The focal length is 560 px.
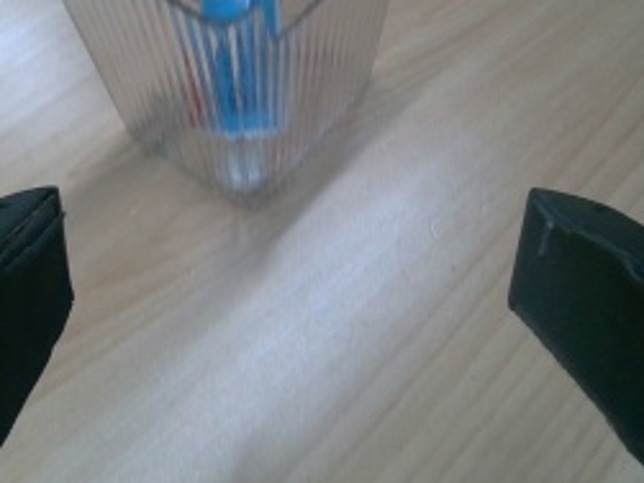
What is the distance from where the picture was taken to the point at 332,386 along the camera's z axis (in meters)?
0.21

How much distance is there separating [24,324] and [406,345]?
16.1 cm

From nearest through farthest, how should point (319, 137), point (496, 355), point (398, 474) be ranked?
point (398, 474) < point (496, 355) < point (319, 137)

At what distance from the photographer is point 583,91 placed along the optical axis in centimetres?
28.1

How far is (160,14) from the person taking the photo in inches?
6.42

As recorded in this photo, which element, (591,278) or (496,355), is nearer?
(591,278)

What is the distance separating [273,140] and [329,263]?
56mm

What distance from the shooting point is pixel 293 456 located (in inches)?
7.76

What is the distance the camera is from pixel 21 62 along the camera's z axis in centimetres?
28.0

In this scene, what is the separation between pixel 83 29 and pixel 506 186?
187mm

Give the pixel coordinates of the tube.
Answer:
[234,6]

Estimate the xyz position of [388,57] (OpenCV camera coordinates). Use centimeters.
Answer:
(3.3, -9.4, 28.8)

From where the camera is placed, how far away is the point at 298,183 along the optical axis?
9.84 inches

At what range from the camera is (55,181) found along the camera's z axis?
24.6cm

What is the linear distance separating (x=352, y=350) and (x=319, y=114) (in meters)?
0.10

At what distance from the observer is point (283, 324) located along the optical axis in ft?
0.72

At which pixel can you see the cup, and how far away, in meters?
[227,39], 0.164 meters

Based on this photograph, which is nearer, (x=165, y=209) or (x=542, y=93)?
(x=165, y=209)

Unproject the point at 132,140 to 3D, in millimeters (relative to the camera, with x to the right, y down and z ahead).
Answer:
(-92, -49, 259)
